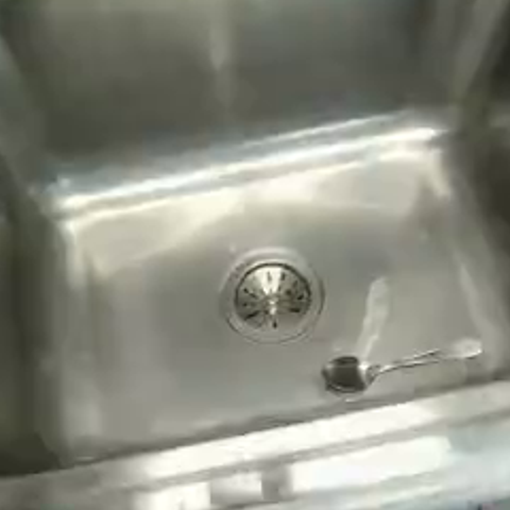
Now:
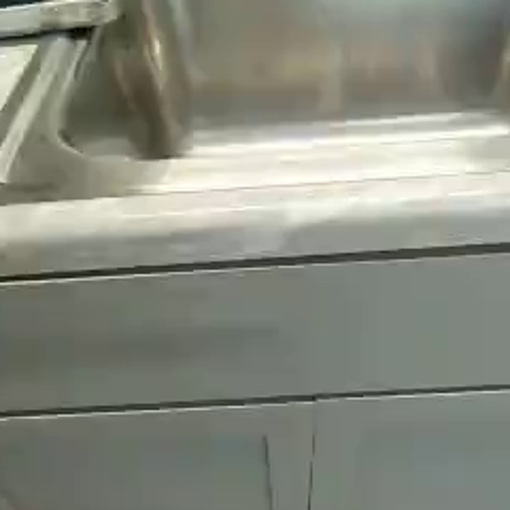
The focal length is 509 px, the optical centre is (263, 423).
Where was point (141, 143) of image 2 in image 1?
[0, 271]
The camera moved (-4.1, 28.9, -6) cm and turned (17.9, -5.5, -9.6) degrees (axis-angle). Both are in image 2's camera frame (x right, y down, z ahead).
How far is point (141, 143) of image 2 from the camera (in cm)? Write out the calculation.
In image 1: (0, 271)
Lens distortion: small
Corrected for the turn = (0, 271) rotated by (-17.9, 5.5, 9.6) degrees = (84, 403)
Parallax in y = 403 - 143 = 260 px
Pixels from centre = 403 - 423 = -20 px
Depth = (focal length * move down - pixels from centre * move ahead) / parallax = (509 * 28.9 - (-20) * (-6)) / 260 = (14710.1 - 120) / 260 = 14590.1 / 260 = 56.1 cm
